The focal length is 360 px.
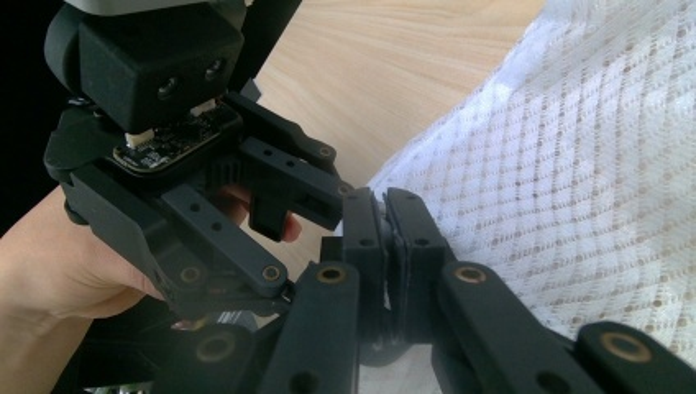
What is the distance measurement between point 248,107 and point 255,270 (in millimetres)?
82

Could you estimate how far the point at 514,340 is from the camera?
2.01 inches

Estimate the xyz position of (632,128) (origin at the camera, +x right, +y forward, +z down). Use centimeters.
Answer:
(9.6, 11.9, -2.3)

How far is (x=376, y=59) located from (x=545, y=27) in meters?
0.126

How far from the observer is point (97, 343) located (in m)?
1.110

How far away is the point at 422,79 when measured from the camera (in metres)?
0.209

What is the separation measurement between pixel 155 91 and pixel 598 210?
0.497ft

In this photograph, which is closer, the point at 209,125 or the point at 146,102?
the point at 146,102

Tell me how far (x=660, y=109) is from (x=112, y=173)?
0.178 m

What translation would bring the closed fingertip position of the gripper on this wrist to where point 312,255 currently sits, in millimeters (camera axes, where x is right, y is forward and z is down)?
(-31, 114, 31)

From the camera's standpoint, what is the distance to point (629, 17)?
0.118 metres

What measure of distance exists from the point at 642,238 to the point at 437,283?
3.35 inches

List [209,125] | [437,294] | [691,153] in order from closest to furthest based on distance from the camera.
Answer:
[437,294] < [691,153] < [209,125]

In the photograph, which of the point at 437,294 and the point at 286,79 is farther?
the point at 286,79

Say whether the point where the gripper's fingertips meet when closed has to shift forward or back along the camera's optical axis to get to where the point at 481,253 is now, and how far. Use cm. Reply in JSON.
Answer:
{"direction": "forward", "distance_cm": 3.2}

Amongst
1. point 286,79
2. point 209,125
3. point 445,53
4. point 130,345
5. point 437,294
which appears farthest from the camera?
point 130,345

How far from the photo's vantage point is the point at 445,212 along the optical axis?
0.154 m

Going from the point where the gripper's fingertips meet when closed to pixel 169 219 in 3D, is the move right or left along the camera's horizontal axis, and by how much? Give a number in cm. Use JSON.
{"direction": "left", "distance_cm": 6.5}

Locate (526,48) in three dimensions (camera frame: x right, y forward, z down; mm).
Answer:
(72, 142, -60)

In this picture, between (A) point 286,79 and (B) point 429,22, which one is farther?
(A) point 286,79

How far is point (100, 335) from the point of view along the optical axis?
113.4 centimetres

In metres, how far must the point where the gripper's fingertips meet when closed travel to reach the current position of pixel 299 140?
0.061

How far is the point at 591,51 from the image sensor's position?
0.126m

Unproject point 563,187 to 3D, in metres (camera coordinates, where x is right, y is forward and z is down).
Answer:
(0.080, 0.131, -0.003)

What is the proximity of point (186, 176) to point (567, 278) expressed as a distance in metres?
0.140

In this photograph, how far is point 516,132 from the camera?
14.6 cm

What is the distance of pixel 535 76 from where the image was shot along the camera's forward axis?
0.462 ft
